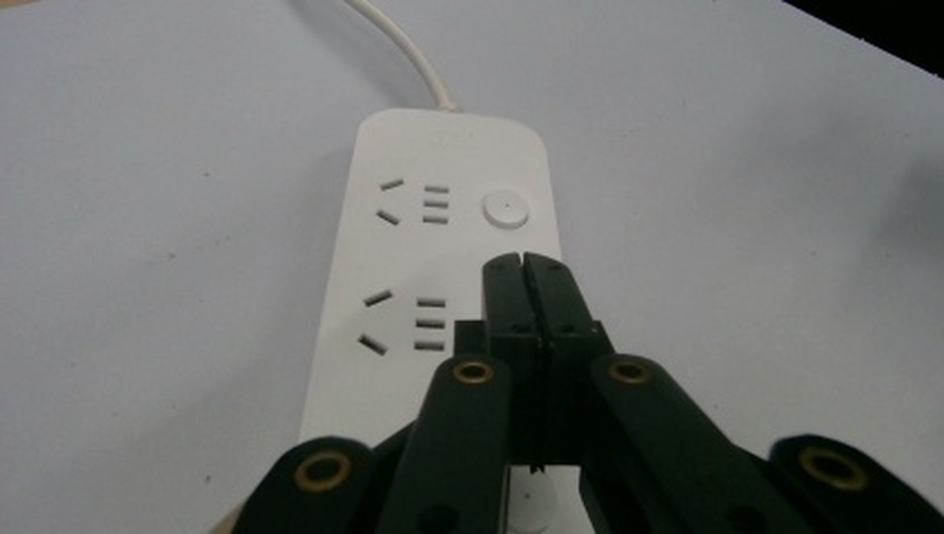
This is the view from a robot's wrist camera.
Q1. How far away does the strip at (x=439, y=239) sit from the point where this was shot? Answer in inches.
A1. approx. 5.7 inches

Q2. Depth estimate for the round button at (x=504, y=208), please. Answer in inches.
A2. approx. 6.0 inches

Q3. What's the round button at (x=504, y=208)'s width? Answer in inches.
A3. approx. 0.6 inches

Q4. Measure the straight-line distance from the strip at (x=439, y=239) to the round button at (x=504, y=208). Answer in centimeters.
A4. approx. 2.4 centimeters

